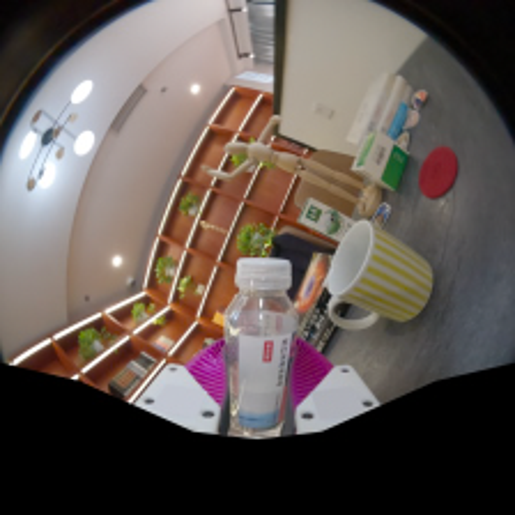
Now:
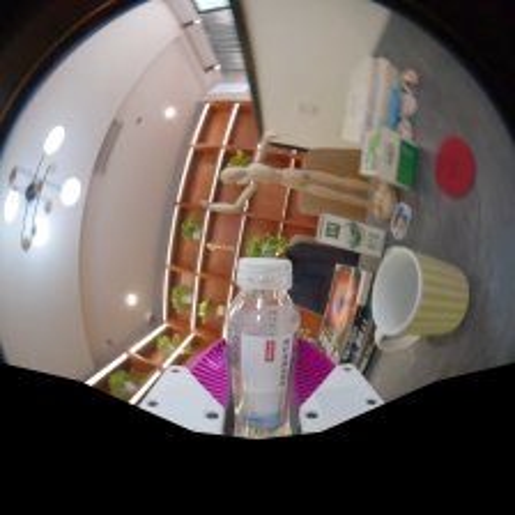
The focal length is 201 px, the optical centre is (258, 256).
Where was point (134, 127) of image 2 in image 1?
[158, 95]
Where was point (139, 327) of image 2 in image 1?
[118, 290]
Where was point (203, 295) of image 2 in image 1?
[186, 271]
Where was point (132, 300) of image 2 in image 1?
[117, 262]
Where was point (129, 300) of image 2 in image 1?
[115, 261]
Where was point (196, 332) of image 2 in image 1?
[172, 305]
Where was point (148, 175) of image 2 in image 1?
[159, 144]
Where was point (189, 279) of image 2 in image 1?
[176, 252]
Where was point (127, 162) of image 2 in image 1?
[143, 126]
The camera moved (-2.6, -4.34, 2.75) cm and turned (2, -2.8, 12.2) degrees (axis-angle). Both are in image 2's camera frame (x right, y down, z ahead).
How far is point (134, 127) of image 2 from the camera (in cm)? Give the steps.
In image 1: (158, 95)
Lens distortion: too large to triangulate
Depth ≈ 132.6 cm
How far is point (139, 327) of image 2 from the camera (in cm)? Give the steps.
In image 1: (118, 290)
Lens distortion: too large to triangulate
Depth ≈ 213.9 cm
